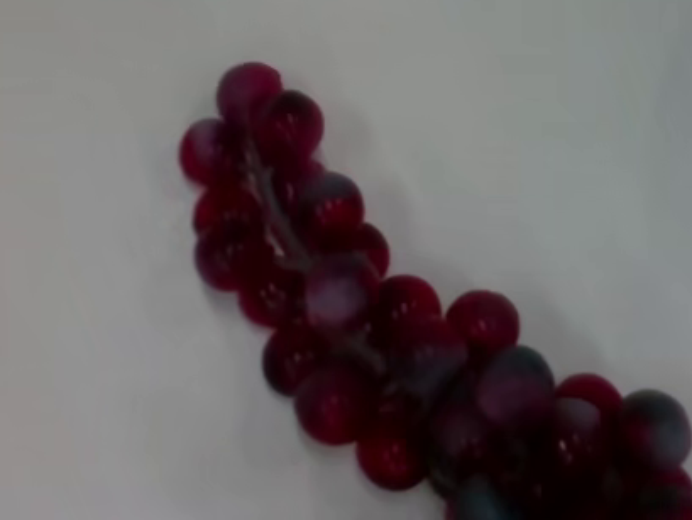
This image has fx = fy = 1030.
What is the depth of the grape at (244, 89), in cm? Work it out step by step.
Physical size ≈ 1.6 cm
Edges: (221, 114), (267, 67)
Size in pixels = √((267 - 221)² + (114 - 67)²) = 66 px
Distance from the camera = focal length · physical size / size in pixels = 1030 · 1.6 / 66 = 25.0 cm
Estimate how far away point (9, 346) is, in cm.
23.8
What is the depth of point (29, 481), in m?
0.229
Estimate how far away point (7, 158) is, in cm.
25.2
